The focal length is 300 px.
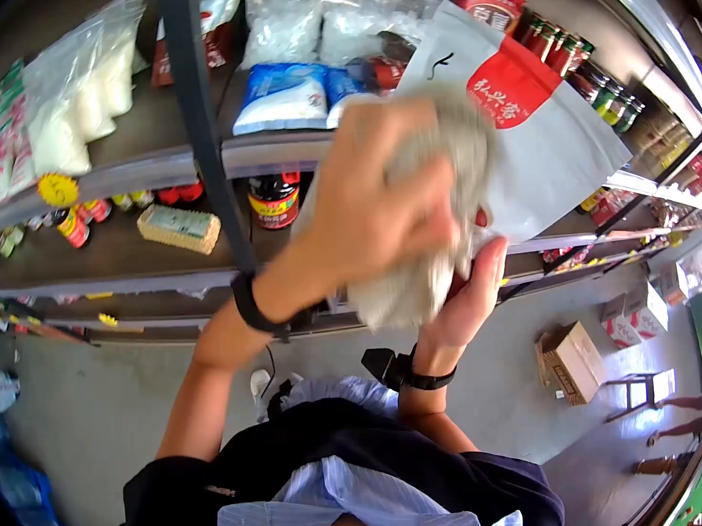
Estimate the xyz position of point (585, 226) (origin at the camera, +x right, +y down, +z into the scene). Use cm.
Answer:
(92.8, -14.2, 89.1)

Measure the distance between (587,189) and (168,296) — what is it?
3.876ft

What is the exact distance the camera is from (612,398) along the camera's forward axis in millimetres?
1350

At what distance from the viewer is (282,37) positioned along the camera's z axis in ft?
1.146

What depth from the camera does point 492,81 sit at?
0.131 meters

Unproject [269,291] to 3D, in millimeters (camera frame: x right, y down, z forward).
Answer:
(-64, 22, 223)

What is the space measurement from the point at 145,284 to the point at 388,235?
1.014 metres

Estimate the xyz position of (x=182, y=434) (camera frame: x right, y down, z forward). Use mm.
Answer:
(-148, 146, 188)

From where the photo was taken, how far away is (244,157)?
0.336 m

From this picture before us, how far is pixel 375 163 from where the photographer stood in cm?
13.2

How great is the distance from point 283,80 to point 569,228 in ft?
3.638

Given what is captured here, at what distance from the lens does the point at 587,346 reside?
4.488 feet

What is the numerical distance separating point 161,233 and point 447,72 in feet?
2.145

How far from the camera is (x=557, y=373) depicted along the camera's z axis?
1365 mm

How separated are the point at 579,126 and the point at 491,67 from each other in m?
0.062

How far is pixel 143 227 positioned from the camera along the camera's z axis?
1.820 feet

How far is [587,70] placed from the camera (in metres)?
0.447
